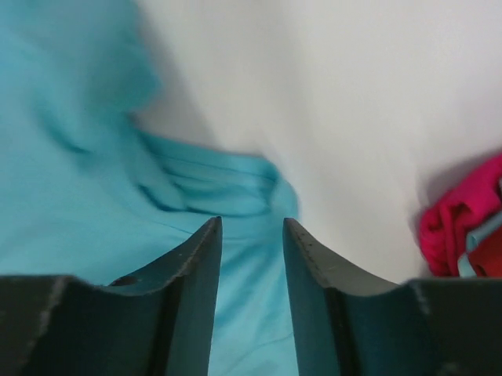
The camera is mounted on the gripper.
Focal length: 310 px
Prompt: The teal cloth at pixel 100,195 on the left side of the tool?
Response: Yes

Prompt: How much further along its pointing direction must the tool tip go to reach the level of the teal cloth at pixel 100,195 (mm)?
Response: Something like 42 millimeters.

